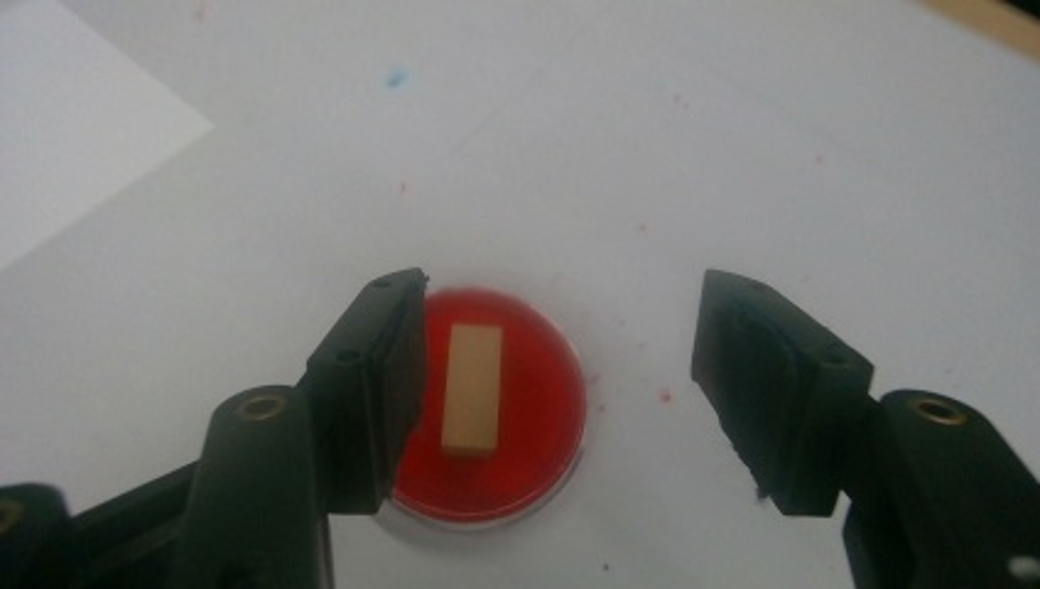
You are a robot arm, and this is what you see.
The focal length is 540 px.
I need the width of the small tan rectangular block at (467,425). Use a full sentence.
Answer:
For the small tan rectangular block at (467,425), the width is 1.4 cm.
What's the depth of the small tan rectangular block at (467,425) in this frame? Use a full sentence.
Answer:
The camera depth at the small tan rectangular block at (467,425) is 14.5 cm.
Give an estimate of the overall length of the small tan rectangular block at (467,425). Use a full sentence.
Answer:
End to end, the small tan rectangular block at (467,425) spans about 3.7 cm.
